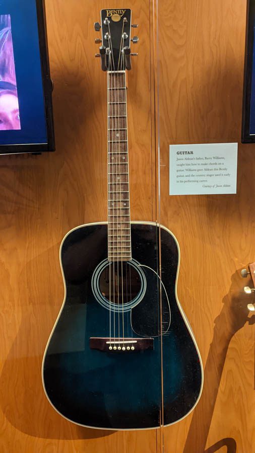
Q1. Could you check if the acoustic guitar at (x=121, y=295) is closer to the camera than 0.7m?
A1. No.

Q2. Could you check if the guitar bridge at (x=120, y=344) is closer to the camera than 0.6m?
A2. No.

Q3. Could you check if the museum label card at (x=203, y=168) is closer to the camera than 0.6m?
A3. No.

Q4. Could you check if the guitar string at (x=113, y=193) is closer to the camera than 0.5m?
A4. No.

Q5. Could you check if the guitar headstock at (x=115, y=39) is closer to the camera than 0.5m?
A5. No.

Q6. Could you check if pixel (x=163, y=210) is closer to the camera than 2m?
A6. Yes.

